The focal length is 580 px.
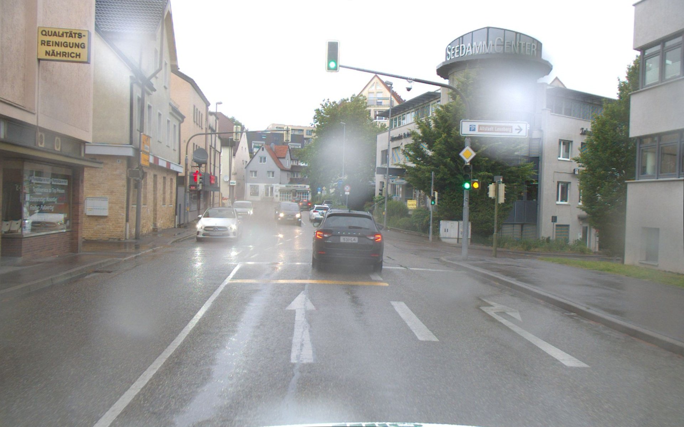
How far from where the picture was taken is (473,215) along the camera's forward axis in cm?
3857

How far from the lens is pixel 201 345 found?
21.0 ft

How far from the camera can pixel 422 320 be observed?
322 inches

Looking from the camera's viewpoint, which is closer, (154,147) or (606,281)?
(606,281)

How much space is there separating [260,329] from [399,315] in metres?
2.21

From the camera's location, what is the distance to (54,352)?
6.05 m

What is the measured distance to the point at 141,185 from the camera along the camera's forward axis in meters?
23.4

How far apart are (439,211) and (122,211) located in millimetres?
22374

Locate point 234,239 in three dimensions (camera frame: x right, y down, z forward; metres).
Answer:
(-5.08, 1.25, 25.79)

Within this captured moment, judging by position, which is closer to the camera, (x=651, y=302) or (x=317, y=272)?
(x=651, y=302)

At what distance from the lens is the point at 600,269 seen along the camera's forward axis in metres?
15.9

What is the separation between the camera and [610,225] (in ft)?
83.6

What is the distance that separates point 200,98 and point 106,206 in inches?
985

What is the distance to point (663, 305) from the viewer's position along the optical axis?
30.5 ft

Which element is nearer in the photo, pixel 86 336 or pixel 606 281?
pixel 86 336

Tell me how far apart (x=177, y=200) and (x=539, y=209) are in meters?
27.0

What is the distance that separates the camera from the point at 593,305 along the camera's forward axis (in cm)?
931

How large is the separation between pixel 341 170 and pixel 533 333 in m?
63.3

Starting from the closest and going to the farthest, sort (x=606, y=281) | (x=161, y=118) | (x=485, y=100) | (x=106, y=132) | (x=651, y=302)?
(x=651, y=302) < (x=606, y=281) < (x=106, y=132) < (x=161, y=118) < (x=485, y=100)

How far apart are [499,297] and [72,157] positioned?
1106 centimetres

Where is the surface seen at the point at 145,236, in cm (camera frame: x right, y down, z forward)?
(-881, 110, 2508)

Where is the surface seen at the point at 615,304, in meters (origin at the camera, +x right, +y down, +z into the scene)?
(4.41, 1.49, 9.47)

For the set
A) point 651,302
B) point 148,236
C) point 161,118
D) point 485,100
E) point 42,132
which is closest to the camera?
point 651,302
